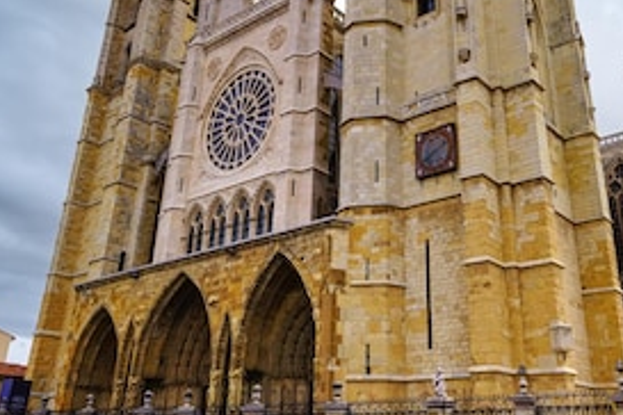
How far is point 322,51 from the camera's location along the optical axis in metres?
22.3

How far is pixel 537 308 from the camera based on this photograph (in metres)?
15.9

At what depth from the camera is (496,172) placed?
17.2 meters

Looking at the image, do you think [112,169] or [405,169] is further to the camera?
[112,169]

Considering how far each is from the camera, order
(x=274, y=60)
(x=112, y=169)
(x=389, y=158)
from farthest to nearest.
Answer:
(x=112, y=169), (x=274, y=60), (x=389, y=158)

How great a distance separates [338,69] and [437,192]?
7954mm

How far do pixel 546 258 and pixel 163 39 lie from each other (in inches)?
829

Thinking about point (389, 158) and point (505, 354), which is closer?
point (505, 354)

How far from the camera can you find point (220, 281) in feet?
64.0

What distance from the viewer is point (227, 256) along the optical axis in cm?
1953

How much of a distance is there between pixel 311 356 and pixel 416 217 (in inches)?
196

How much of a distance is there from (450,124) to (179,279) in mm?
9305

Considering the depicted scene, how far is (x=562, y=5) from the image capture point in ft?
67.9

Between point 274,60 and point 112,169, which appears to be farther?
point 112,169

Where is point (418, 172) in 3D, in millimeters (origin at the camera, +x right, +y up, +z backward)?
(2922, 1009, -18251)

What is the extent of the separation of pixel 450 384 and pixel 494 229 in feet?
12.2

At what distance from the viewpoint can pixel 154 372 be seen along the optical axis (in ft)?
69.6

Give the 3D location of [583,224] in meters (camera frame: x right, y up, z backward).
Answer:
(7.53, -0.41, -18.75)

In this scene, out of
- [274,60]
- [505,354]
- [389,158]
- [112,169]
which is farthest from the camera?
[112,169]

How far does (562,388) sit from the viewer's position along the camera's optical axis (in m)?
15.0

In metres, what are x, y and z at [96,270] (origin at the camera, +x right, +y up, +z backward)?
(-8.15, -2.26, -26.35)

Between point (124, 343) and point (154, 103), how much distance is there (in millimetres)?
11505

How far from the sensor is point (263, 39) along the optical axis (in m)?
24.4
